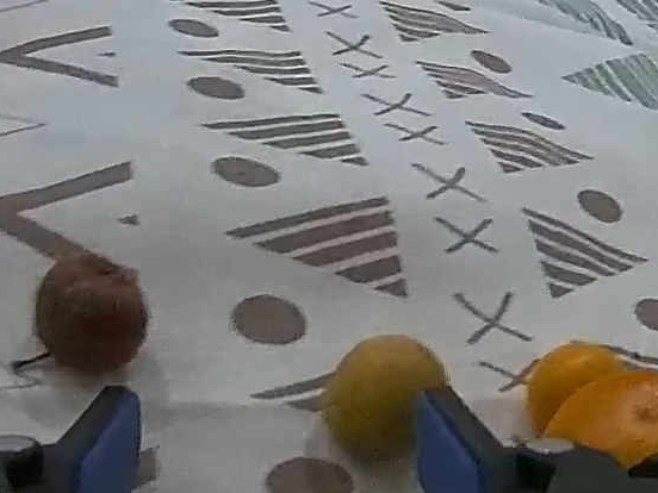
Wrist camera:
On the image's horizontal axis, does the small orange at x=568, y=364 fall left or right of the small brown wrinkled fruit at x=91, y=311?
right

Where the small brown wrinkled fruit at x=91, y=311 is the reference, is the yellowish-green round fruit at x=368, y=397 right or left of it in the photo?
right

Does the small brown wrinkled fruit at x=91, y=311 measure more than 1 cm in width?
Yep.

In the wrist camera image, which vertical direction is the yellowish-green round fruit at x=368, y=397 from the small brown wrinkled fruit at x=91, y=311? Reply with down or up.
down

